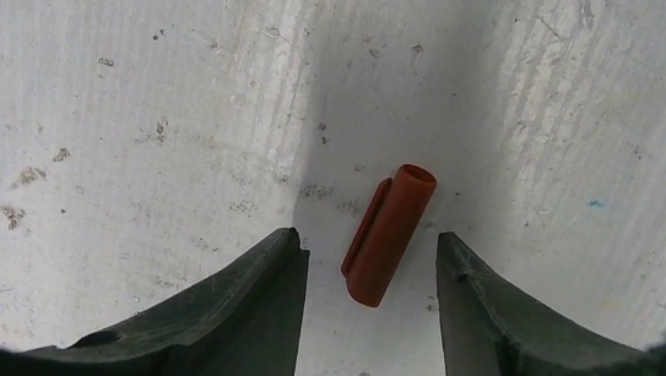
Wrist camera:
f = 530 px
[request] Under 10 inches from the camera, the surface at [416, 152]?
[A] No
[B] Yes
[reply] [B] Yes
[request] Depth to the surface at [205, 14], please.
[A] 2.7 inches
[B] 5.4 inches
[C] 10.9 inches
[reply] [B] 5.4 inches
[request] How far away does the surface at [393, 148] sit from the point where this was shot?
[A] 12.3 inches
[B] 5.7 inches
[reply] [B] 5.7 inches
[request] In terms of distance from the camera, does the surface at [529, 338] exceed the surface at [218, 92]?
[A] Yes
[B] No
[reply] [B] No
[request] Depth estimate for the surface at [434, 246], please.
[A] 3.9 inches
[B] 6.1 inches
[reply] [B] 6.1 inches
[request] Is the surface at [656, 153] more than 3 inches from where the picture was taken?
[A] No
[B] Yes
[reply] [B] Yes
